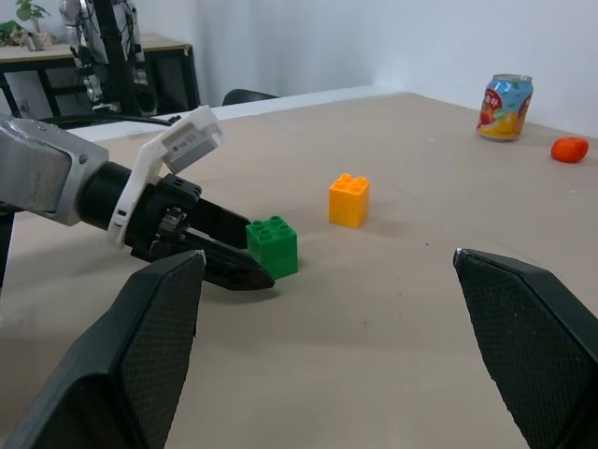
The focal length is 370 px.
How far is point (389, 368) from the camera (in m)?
0.211
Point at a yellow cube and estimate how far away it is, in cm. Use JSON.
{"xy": [349, 192], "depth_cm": 32.8}
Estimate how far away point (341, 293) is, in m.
0.269
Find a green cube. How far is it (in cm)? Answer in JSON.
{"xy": [271, 238], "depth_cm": 26.7}
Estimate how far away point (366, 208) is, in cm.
35.1
